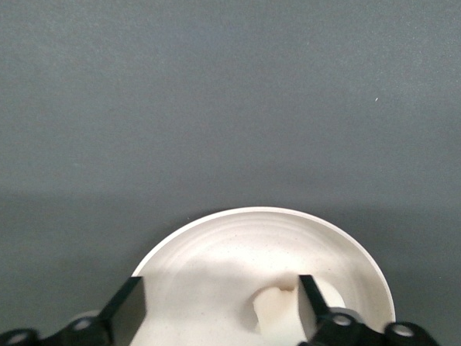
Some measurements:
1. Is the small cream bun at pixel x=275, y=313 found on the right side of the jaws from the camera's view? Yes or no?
Yes.
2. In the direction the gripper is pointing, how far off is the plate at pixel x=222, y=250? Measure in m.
Roughly 0.053 m.
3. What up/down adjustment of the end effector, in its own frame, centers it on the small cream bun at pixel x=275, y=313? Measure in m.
Go 0.032 m down.
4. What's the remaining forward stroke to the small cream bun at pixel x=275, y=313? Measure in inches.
Looks like 1.7 in.
